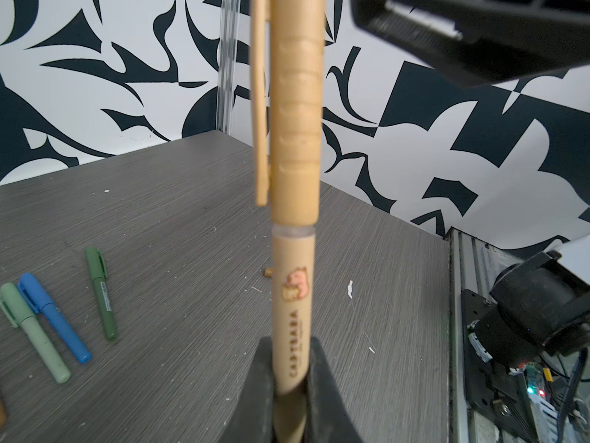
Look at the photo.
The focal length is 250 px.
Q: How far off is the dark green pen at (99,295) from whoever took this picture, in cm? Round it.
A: 29 cm
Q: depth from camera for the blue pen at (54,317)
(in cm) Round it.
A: 26 cm
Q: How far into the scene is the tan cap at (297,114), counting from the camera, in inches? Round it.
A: 2 in
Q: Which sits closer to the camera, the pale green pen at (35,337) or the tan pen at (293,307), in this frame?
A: the tan pen
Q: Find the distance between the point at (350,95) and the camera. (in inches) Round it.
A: 24 in
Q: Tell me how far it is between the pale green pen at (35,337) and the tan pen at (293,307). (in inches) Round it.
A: 13 in
